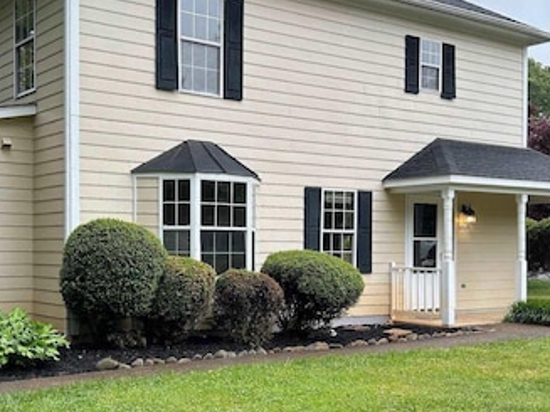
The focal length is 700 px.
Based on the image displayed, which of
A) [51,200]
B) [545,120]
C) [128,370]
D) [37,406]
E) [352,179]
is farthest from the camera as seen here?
[545,120]

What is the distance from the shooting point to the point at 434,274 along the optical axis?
12.5 metres

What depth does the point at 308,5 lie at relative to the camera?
11.4 m

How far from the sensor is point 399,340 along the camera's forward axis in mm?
9954

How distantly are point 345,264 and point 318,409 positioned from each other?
16.2 feet

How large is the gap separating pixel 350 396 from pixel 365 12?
791 cm

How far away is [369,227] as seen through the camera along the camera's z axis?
1203 cm

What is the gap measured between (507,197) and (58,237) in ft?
29.8

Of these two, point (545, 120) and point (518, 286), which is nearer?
point (518, 286)

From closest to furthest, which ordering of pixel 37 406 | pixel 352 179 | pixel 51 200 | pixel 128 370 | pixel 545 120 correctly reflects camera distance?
pixel 37 406, pixel 128 370, pixel 51 200, pixel 352 179, pixel 545 120

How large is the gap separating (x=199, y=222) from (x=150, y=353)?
2011mm

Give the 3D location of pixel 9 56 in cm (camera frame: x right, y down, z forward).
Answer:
(-401, -225, 1037)

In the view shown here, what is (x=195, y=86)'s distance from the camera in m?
10.2

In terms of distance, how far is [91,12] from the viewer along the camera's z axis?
356 inches

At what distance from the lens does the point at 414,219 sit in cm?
1280

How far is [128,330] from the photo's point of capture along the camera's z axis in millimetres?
8675

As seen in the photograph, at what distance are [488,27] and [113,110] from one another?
7775 mm

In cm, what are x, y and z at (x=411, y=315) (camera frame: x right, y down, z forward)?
(235, 192, 1232)

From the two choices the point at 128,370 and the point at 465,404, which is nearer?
the point at 465,404

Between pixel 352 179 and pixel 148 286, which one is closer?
pixel 148 286

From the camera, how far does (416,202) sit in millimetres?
12775

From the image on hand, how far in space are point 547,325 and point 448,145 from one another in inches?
140

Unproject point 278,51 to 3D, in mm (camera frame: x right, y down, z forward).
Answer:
(26, -2367, 11048)
